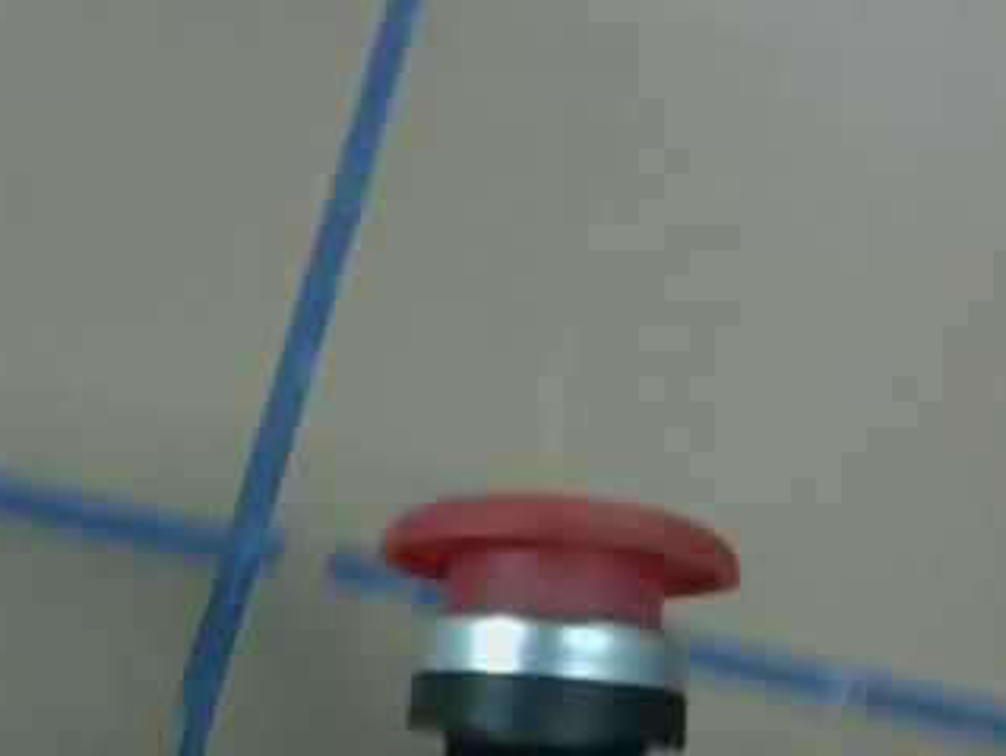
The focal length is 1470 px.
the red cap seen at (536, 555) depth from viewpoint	14cm.
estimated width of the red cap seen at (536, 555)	1cm.
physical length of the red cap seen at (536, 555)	4cm.
